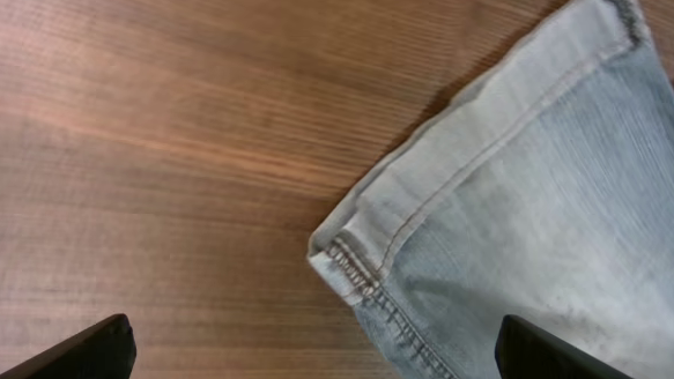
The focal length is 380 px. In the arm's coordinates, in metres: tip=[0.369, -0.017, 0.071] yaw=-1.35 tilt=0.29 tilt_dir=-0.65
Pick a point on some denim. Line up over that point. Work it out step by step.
Denim: pixel (517, 216)
Where the gripper would land: (277, 227)
Gap right in the image ≈ 0.128 m
Gap up in the image ≈ -0.003 m
Image right, in the arm's axes = (cos(yaw), sin(yaw)) = (cos(-1.35), sin(-1.35)) = (0.219, -0.976)
Image up, in the arm's axes = (-sin(yaw), cos(yaw)) = (0.976, 0.219)
Move = gap right × image right + gap up × image up = 0.128 × (0.219, -0.976) + (-0.003) × (0.976, 0.219) = (0.025, -0.126) m
Target = tip + move = (0.369, -0.017) + (0.025, -0.126) = (0.394, -0.143) m
Distance to move = √(0.025² + (-0.126)²) = 0.128 m
Already lined up (within 0.02 m)? 0.128 ≥ 0.02, so no
